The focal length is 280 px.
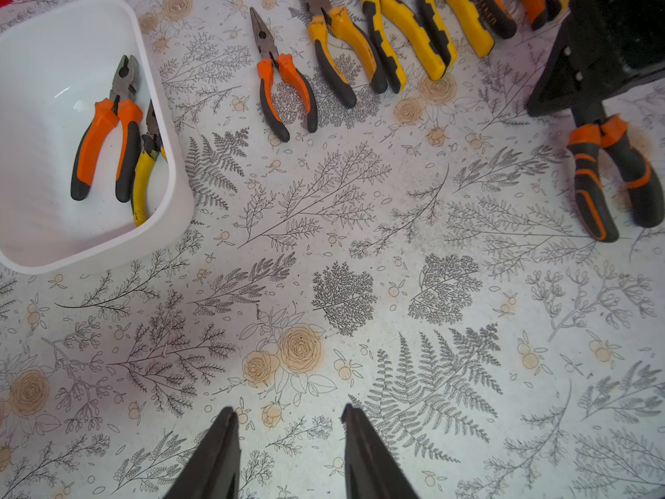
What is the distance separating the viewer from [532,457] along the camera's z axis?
23.3 cm

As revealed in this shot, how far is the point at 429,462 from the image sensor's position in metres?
0.227

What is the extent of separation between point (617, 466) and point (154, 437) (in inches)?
14.50

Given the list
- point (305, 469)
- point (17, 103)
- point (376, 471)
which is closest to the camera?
point (376, 471)

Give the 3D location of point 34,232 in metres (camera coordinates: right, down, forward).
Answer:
(-0.273, -0.015, 0.225)

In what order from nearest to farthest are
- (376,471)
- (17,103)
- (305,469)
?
(376,471) → (305,469) → (17,103)

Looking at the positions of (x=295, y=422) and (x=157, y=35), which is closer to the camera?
(x=295, y=422)

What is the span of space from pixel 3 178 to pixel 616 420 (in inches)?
21.54

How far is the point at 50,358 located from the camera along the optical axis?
8.96 inches

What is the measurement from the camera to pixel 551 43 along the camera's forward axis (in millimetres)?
317

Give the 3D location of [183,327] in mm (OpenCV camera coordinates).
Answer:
(-138, 67, 240)

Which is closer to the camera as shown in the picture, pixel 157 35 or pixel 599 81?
pixel 599 81

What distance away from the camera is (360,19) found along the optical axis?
0.317 m

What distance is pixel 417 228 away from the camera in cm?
26.9

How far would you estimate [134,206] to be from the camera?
0.813ft

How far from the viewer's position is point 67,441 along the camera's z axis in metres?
0.214

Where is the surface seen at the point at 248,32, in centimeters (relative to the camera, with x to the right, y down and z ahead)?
(-9.5, -22.6, 31.0)

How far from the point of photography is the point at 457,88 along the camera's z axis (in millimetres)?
303

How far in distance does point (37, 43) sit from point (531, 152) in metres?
0.479

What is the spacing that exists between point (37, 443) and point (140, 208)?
0.710 feet

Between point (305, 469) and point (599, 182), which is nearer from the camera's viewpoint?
point (305, 469)

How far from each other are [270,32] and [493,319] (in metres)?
0.353

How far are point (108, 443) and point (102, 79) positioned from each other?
351 mm
